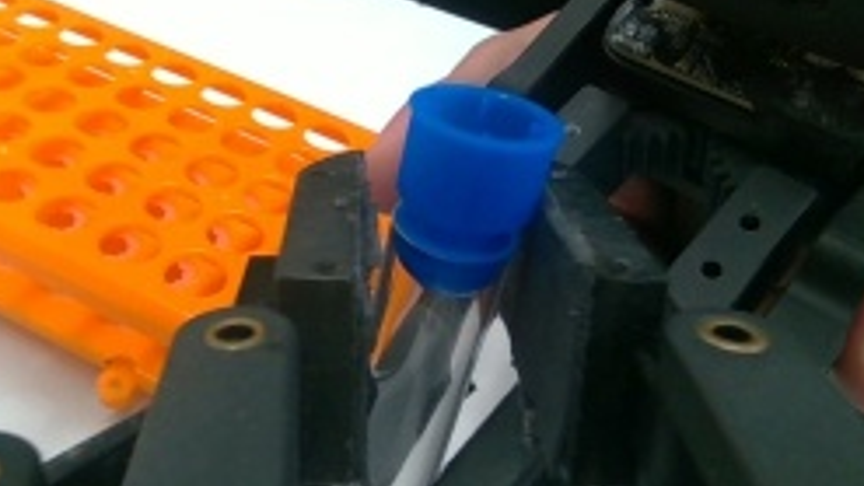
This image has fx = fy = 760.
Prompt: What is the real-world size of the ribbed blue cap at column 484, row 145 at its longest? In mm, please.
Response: About 25 millimetres

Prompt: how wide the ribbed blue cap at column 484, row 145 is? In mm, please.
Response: About 16 millimetres

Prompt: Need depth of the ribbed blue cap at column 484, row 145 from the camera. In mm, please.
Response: About 82 millimetres

